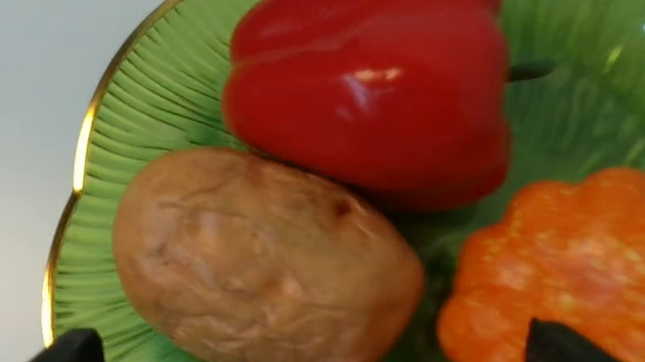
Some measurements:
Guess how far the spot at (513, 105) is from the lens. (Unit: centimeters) It's about 23.8 centimeters away.
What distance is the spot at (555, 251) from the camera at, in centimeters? Around 18.2 centimeters.
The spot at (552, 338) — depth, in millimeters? The camera is 116 millimeters from the spot at (552, 338).
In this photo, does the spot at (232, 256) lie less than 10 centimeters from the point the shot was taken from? no
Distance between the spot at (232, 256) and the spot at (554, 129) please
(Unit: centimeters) About 12.0 centimeters apart.
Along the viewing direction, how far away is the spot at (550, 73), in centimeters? The depth is 24.2 centimeters.
